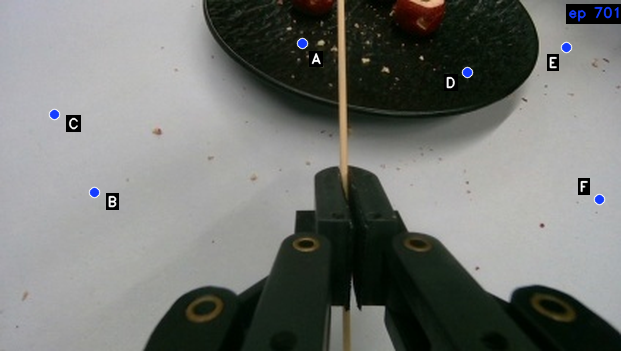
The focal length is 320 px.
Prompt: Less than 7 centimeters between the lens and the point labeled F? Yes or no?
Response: No

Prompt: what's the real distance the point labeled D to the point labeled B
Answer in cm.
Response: 20.1

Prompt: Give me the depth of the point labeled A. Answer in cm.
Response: 19.0

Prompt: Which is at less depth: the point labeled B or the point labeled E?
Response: point labeled B

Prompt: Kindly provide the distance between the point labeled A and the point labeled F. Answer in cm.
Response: 17.7

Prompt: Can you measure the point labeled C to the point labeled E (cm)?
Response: 33.1

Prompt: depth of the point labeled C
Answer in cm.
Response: 16.0

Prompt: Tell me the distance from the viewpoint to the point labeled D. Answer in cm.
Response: 18.1

